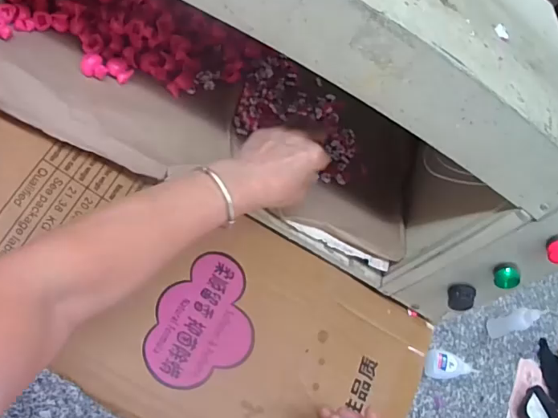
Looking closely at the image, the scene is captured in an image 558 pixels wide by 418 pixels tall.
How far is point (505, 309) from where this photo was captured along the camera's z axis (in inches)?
25.39

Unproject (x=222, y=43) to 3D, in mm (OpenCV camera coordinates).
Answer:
(-66, -205, 585)

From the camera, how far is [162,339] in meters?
0.444

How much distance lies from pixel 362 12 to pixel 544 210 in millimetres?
224

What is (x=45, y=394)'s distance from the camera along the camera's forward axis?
0.385m

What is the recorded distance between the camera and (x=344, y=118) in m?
0.627

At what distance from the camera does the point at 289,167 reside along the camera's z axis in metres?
0.451

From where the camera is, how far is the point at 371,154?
2.013 feet

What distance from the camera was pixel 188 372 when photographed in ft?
1.445

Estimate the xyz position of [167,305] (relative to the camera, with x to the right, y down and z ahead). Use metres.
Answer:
(-0.105, 0.093, 0.458)

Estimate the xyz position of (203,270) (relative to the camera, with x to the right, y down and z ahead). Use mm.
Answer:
(-75, 61, 488)

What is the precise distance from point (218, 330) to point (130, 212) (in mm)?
166

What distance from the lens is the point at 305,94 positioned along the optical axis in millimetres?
613

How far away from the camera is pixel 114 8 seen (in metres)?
0.526
